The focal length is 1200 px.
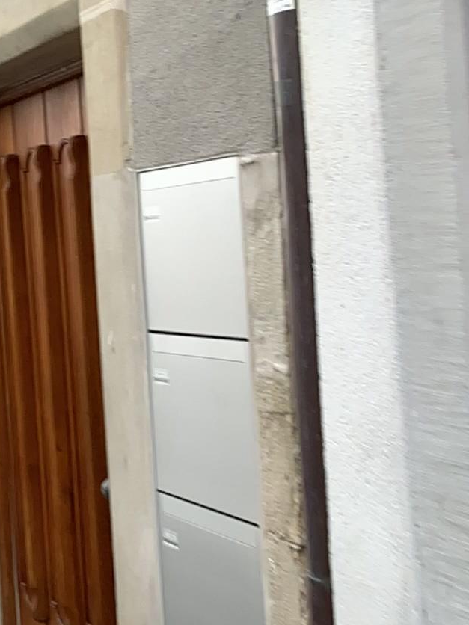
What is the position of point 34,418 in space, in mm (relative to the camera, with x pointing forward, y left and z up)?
(3572, 596, -316)

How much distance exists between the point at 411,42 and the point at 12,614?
9.40ft

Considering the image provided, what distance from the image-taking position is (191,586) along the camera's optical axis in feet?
7.50

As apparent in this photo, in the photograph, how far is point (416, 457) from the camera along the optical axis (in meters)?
1.64

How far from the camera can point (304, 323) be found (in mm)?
1872

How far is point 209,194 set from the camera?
212cm

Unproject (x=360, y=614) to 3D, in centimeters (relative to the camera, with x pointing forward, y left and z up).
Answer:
(177, -18, -44)

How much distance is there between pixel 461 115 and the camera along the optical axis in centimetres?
152

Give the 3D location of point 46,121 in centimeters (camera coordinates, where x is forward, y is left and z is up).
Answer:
(330, 52, 53)

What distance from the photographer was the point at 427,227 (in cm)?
158

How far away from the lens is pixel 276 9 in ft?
6.01

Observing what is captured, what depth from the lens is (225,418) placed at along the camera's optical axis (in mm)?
2134

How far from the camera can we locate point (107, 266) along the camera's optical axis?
8.10 ft
